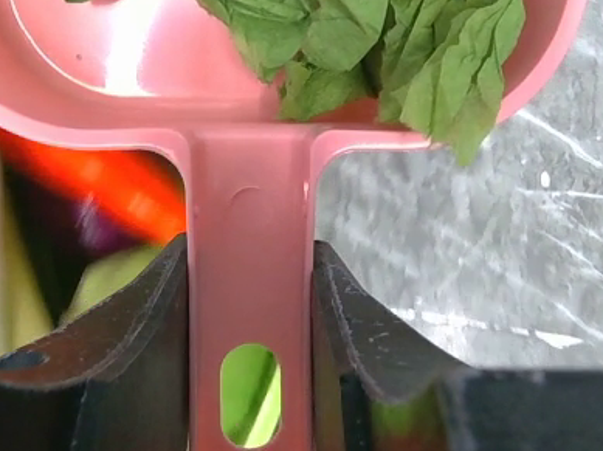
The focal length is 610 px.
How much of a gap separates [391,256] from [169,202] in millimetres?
144

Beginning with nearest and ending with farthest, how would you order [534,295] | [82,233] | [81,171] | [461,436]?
1. [461,436]
2. [81,171]
3. [82,233]
4. [534,295]

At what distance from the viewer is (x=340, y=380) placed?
0.070m

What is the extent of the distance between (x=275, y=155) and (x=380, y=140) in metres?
0.022

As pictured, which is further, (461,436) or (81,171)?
(81,171)

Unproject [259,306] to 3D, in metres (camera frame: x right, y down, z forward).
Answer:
(-0.009, 0.017, 0.128)

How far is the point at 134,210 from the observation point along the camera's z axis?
0.766ft

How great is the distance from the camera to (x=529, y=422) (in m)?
0.033

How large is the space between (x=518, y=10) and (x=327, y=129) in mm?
52

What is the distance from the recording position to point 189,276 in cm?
12.2

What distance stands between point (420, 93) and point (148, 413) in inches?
3.45

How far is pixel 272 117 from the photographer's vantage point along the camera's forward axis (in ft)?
0.484

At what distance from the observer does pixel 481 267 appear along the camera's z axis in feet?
1.109

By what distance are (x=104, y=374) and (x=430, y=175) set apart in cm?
28.6

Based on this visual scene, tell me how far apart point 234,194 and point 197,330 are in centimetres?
2.9

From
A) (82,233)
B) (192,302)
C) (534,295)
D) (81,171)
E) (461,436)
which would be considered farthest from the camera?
(534,295)

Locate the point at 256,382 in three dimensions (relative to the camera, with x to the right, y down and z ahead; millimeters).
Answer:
(-19, 66, 260)

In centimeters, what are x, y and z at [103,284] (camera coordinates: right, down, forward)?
(-8.6, 2.5, 26.3)

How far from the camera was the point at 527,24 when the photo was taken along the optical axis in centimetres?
13.5

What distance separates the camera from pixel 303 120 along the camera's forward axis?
0.482 ft

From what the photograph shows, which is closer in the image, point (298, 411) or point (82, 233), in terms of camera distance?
point (298, 411)

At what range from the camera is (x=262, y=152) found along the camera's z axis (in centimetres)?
12.5
